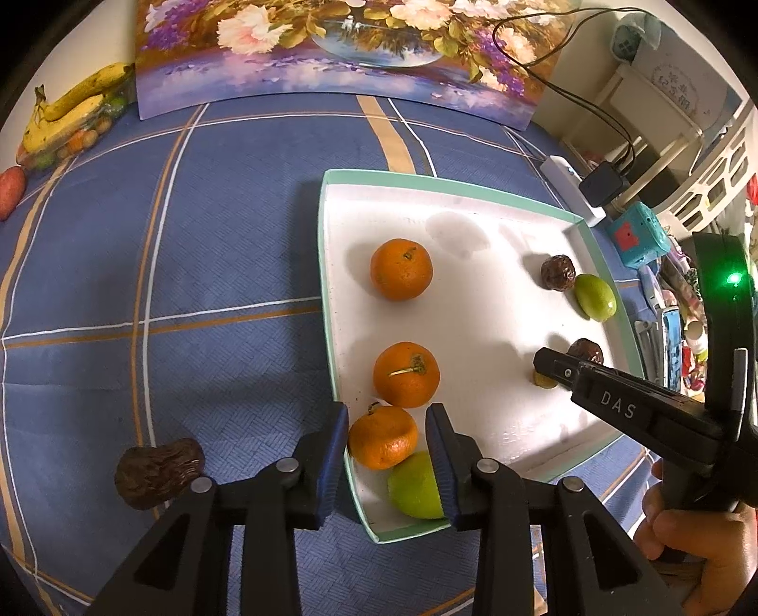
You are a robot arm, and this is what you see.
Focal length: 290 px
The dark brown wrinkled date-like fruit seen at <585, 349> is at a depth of 19.0 centimeters.
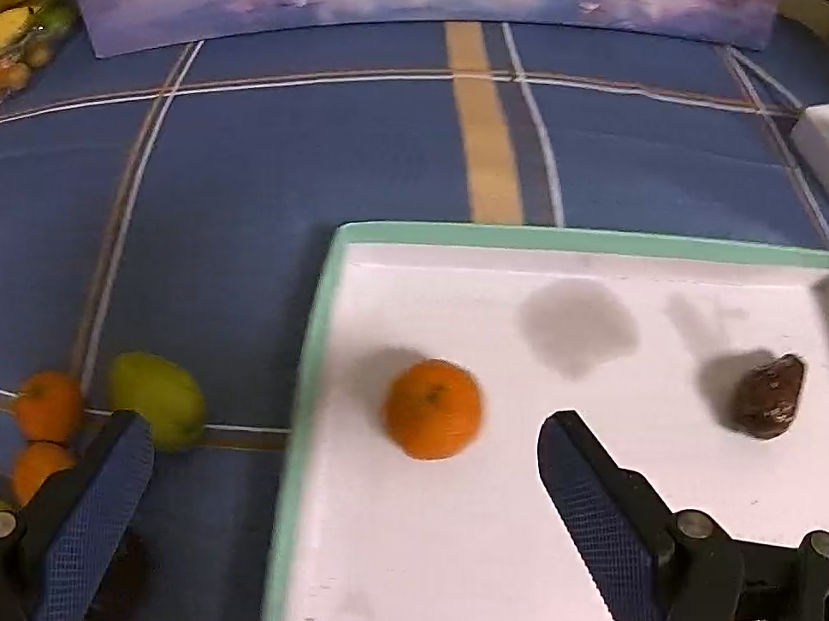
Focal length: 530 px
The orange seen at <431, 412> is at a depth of 17.8 centimeters.
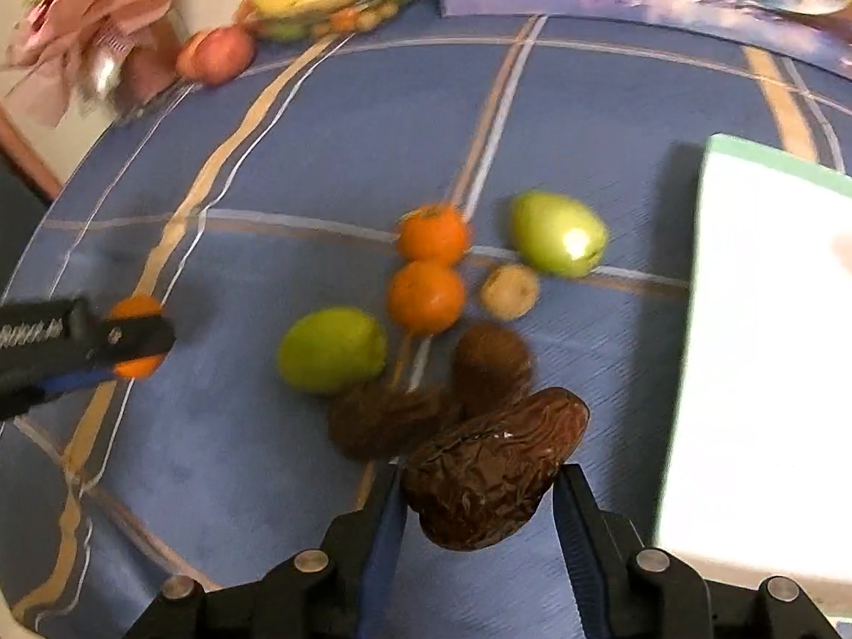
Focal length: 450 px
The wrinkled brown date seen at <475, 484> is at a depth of 10.4 centimeters.
